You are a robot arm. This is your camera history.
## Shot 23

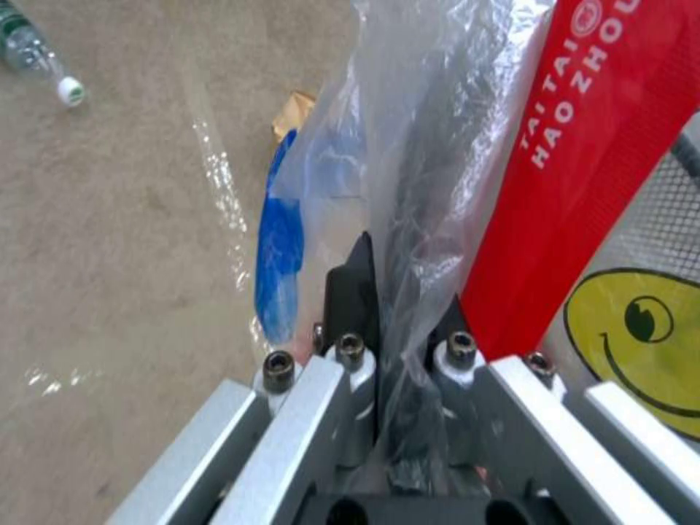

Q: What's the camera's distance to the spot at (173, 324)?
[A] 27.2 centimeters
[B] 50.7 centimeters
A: B
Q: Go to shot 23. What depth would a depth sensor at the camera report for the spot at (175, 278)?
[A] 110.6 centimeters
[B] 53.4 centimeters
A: B
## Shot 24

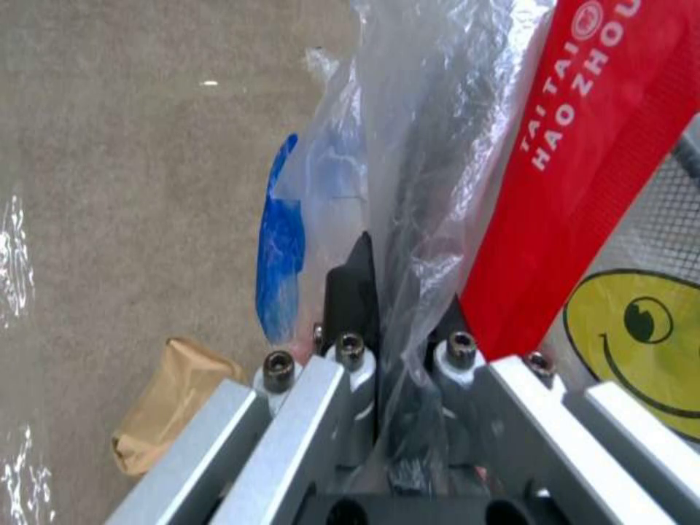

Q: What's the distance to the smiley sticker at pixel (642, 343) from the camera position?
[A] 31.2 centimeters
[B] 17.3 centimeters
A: B
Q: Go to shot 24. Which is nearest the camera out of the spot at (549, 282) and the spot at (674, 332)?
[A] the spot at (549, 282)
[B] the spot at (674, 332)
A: A
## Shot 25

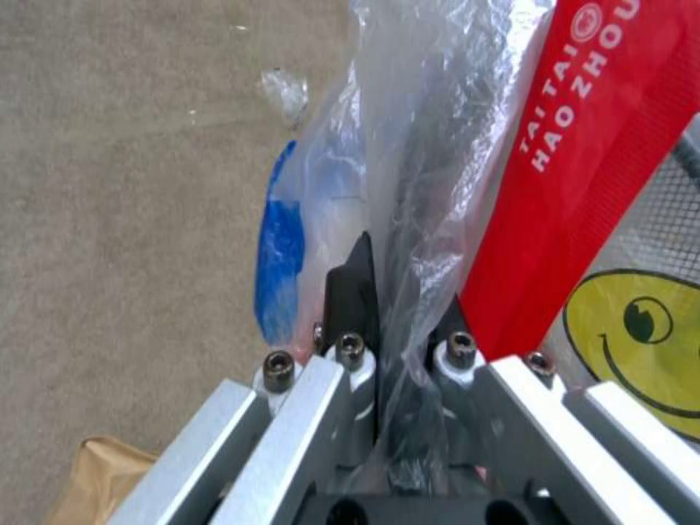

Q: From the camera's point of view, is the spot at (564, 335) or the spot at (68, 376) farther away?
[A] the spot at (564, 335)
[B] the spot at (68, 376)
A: B
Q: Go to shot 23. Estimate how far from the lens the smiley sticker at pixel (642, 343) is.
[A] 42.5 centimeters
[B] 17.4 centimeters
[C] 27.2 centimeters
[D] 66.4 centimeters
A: B
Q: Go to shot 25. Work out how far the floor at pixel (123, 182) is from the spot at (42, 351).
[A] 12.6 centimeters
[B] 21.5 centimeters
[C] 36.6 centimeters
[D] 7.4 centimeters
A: B
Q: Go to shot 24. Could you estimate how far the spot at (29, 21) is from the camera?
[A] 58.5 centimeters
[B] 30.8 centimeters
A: A
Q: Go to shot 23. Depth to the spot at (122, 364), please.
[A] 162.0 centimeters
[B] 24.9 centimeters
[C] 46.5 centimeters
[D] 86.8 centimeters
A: C
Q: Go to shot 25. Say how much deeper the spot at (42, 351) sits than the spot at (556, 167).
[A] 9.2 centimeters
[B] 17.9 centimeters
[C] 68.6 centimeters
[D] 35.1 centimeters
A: D
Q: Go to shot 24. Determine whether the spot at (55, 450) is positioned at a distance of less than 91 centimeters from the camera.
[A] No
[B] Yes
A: B
